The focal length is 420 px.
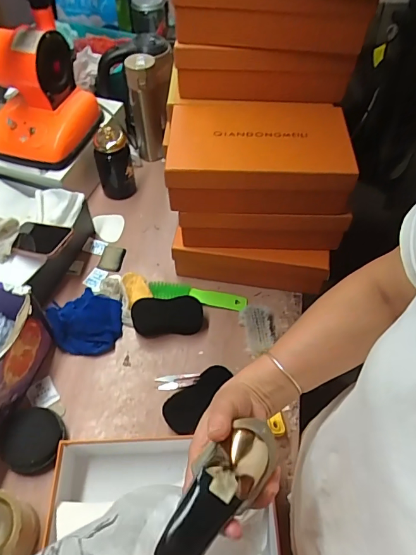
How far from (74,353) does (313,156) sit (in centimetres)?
53.7

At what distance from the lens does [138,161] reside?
3.375 feet

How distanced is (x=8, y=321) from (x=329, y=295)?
521 mm

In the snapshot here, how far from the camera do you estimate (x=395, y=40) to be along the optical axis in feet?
2.88

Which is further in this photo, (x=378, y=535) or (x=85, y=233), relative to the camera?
(x=85, y=233)

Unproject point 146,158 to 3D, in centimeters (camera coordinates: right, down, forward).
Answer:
(-15.6, -30.4, 106.8)

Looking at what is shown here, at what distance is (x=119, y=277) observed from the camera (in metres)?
0.82

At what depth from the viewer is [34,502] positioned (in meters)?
0.61

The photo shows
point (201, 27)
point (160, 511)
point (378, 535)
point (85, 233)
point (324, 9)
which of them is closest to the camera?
point (378, 535)

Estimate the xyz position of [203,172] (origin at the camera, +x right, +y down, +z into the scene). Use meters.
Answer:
(-0.007, -0.156, 0.622)

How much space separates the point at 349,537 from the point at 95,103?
3.070 ft

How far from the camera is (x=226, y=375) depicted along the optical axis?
686 mm

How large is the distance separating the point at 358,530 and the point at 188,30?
2.242 feet

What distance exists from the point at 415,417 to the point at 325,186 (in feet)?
1.41

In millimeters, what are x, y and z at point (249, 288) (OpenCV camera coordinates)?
(81, 22, 818)

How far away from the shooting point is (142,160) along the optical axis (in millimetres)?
1033

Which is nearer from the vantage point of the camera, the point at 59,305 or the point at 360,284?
the point at 360,284

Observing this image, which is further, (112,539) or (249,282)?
(249,282)

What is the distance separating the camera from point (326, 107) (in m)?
0.72

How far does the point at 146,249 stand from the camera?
87.9 cm

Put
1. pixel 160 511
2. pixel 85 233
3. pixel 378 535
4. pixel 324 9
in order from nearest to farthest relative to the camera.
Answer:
pixel 378 535, pixel 160 511, pixel 324 9, pixel 85 233

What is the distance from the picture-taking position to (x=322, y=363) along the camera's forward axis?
0.45 metres

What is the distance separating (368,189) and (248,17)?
0.58m
